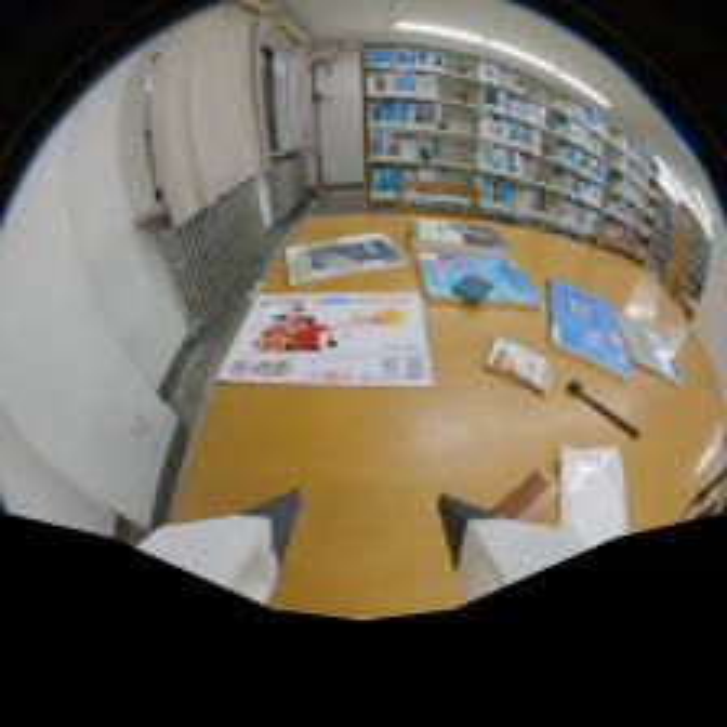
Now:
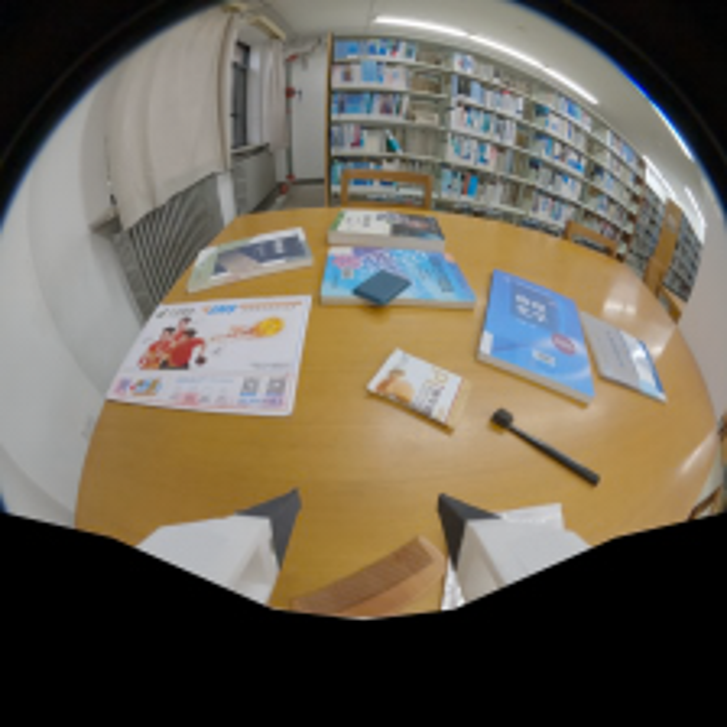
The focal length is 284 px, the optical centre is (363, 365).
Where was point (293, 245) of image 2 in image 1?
[383, 248]
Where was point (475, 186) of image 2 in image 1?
[506, 193]
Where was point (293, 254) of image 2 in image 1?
[387, 256]
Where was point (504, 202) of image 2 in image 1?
[533, 209]
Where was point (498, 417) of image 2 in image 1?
[572, 385]
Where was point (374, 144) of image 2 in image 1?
[410, 151]
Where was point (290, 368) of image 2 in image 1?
[421, 349]
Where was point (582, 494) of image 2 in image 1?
[629, 444]
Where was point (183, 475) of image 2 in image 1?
[342, 441]
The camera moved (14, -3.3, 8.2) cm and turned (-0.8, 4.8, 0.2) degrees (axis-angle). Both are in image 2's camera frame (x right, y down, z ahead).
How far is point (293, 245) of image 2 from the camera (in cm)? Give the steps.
Same point in image 1: (383, 248)
Lens distortion: too large to triangulate
Depth by eye ≈ 55.1 cm
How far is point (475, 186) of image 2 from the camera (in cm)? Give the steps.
Same point in image 1: (506, 193)
Lens distortion: too large to triangulate
Depth by eye ≈ 189.2 cm
